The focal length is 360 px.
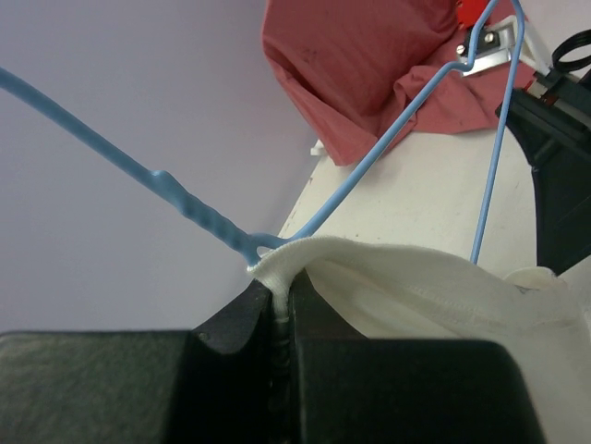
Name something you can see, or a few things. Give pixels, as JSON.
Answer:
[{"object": "light-blue wire hanger", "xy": [195, 211]}]

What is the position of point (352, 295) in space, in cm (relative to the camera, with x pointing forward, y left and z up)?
(14.1, -2.0, -2.8)

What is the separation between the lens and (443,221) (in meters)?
0.53

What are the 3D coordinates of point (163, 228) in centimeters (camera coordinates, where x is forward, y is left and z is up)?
(67.8, 25.9, -0.6)

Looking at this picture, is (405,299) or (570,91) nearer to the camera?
(405,299)

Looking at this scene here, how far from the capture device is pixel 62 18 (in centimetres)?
53.2

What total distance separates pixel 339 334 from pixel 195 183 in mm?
662

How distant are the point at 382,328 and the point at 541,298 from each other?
0.345 ft

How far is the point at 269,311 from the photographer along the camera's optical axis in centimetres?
9.6

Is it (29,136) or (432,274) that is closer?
(432,274)

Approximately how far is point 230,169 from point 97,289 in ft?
1.07

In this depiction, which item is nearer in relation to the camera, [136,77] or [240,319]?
[240,319]

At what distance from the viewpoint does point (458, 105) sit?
0.57 metres

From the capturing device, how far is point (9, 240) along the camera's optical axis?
21.66 inches

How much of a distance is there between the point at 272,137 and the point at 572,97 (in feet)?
2.00

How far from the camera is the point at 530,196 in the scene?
1.507 ft

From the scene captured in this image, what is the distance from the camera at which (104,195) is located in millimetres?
611

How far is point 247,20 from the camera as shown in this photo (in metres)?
0.69
